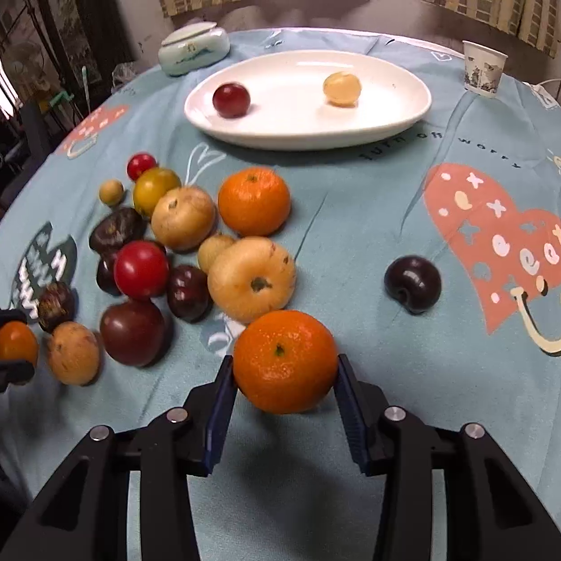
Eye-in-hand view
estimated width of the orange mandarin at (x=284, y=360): 4 cm.
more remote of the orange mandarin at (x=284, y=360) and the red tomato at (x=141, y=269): The red tomato.
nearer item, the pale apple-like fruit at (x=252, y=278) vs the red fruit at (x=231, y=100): The pale apple-like fruit.
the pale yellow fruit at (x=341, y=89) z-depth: 20 cm.
